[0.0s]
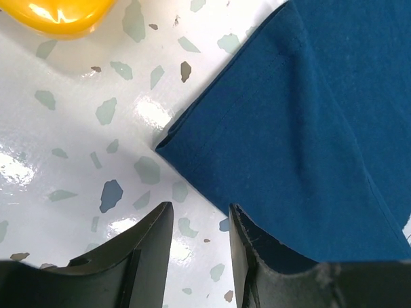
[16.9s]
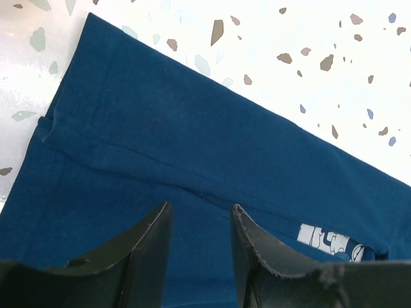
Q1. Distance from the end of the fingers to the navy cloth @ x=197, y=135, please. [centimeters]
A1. 10.5

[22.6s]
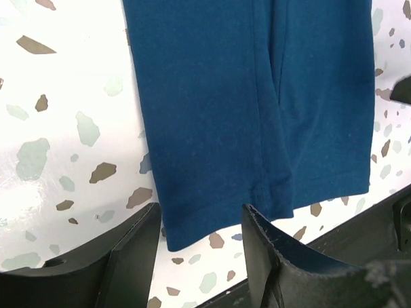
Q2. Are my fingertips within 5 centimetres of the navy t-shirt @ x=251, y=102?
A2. No

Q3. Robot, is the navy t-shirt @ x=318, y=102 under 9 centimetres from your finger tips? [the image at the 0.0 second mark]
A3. No

